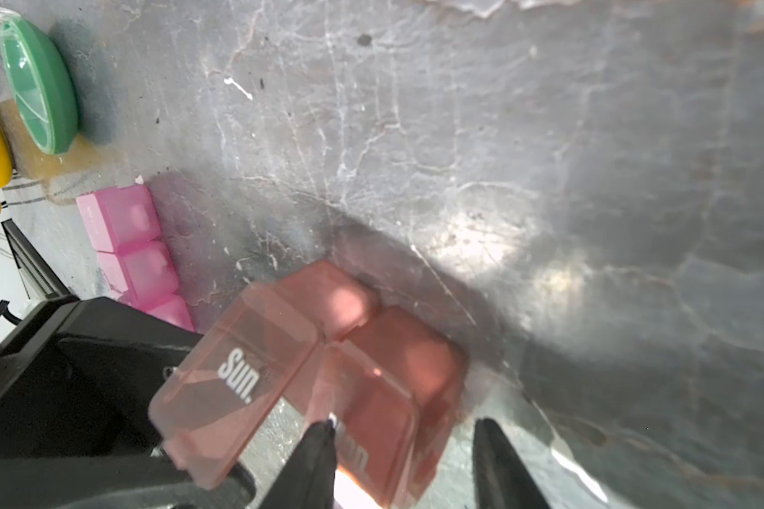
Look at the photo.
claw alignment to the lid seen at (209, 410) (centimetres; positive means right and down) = -4.5, -0.5
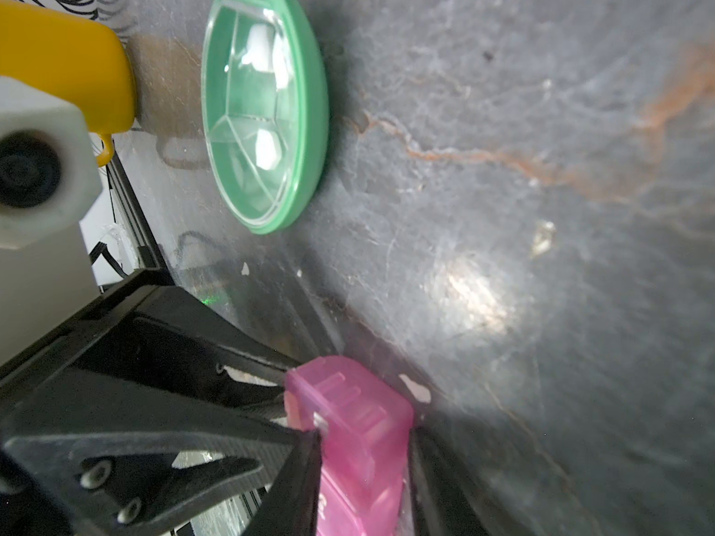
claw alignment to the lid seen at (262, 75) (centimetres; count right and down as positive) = -3.6, -9.6
